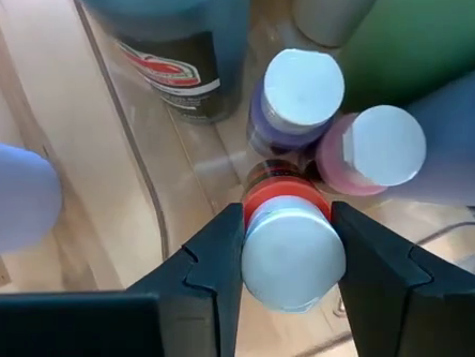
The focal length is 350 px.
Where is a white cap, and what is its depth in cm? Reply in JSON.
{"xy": [292, 253], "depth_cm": 8.4}
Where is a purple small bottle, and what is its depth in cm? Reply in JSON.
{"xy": [300, 89], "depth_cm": 11.2}
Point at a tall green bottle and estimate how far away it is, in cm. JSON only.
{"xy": [449, 18], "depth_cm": 10.5}
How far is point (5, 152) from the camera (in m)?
0.169
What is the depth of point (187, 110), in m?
0.175
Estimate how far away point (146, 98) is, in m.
0.215
